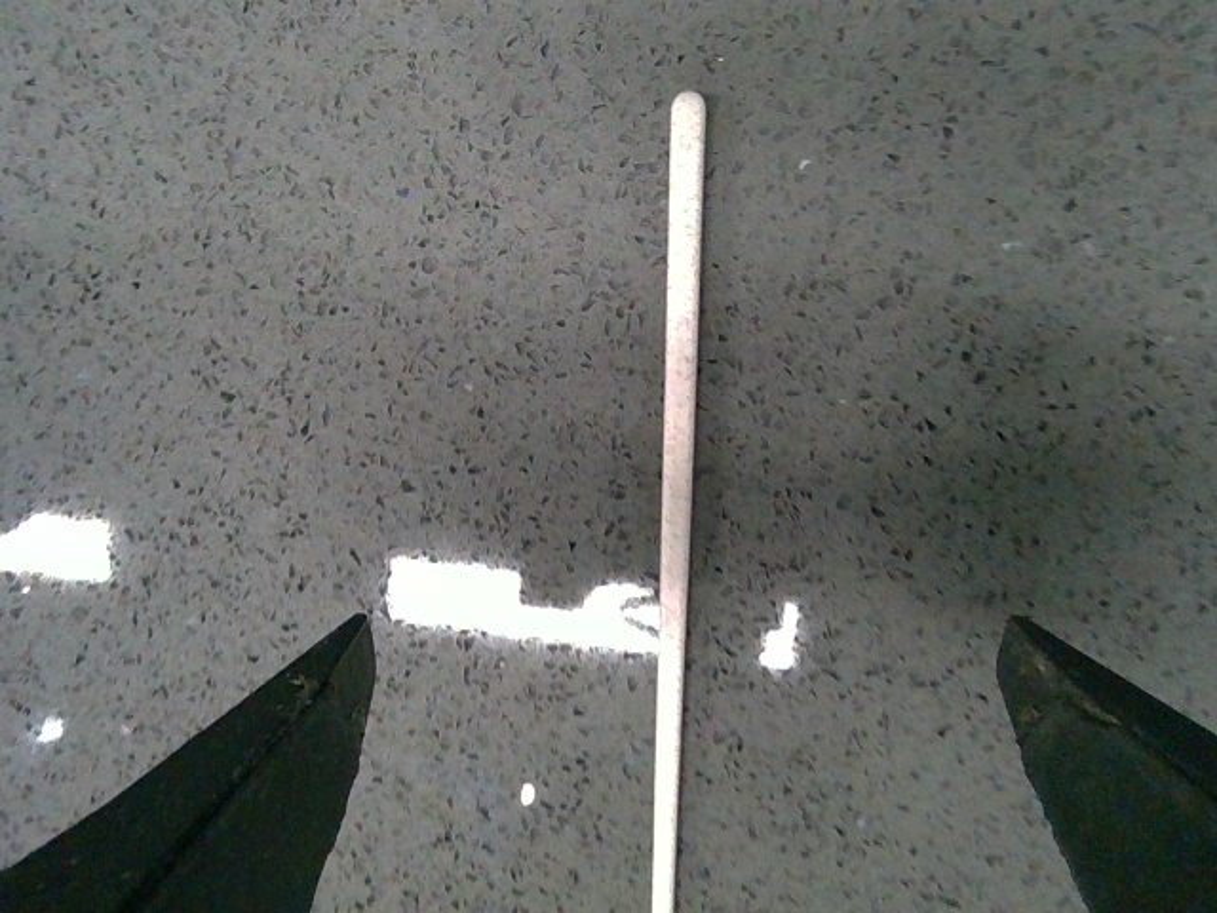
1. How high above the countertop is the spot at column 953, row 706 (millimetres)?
Its height is 0 mm.
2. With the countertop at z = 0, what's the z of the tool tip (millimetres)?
The drop is 70 mm.
